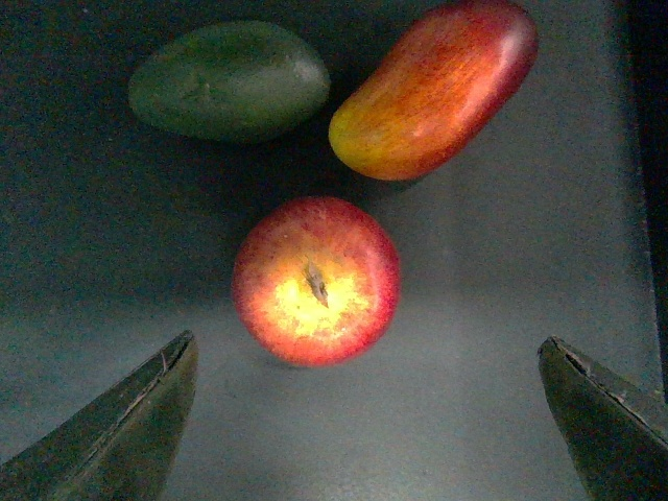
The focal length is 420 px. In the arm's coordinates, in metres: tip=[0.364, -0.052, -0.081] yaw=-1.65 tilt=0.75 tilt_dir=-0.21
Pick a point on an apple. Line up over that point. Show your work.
Apple: at (316, 282)
Where the gripper would land: (332, 347)
Gap right in the image ~ -0.008 m
Gap up in the image ~ 0.025 m
Image right, in the arm's axes = (cos(yaw), sin(yaw)) = (cos(-1.65), sin(-1.65)) = (-0.079, -0.997)
Image up, in the arm's axes = (-sin(yaw), cos(yaw)) = (0.997, -0.079)
Move = gap right * image right + gap up * image up = -0.008 * (-0.079, -0.997) + 0.025 * (0.997, -0.079) = (0.026, 0.006) m
Target = tip + move = (0.364, -0.052) + (0.026, 0.006) = (0.390, -0.046) m
Distance to move = sqrt(0.026**2 + 0.006**2) = 0.027 m
Lined up already (within 0.02 m)? 0.027 >= 0.02, so no
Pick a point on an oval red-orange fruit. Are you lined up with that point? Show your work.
Oval red-orange fruit: at (433, 88)
Where the gripper would land: (332, 347)
Gap right in the image ~ 0.046 m
Gap up in the image ~ 0.120 m
Image right, in the arm's axes = (cos(yaw), sin(yaw)) = (cos(-1.65), sin(-1.65)) = (-0.079, -0.997)
Image up, in the arm's axes = (-sin(yaw), cos(yaw)) = (0.997, -0.079)
Move = gap right * image right + gap up * image up = 0.046 * (-0.079, -0.997) + 0.120 * (0.997, -0.079) = (0.116, -0.055) m
Target = tip + move = (0.364, -0.052) + (0.116, -0.055) = (0.480, -0.107) m
Distance to move = sqrt(0.116**2 + (-0.055)**2) = 0.128 m
Lined up (within 0.02 m)? 0.128 >= 0.02, so no
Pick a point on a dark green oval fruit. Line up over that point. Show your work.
Dark green oval fruit: at (229, 81)
Where the gripper would land: (332, 347)
Gap right in the image ~ -0.050 m
Gap up in the image ~ 0.118 m
Image right, in the arm's axes = (cos(yaw), sin(yaw)) = (cos(-1.65), sin(-1.65)) = (-0.079, -0.997)
Image up, in the arm's axes = (-sin(yaw), cos(yaw)) = (0.997, -0.079)
Move = gap right * image right + gap up * image up = -0.050 * (-0.079, -0.997) + 0.118 * (0.997, -0.079) = (0.122, 0.041) m
Target = tip + move = (0.364, -0.052) + (0.122, 0.041) = (0.486, -0.011) m
Distance to move = sqrt(0.122**2 + 0.041**2) = 0.129 m
Lined up already (within 0.02 m)? 0.129 >= 0.02, so no
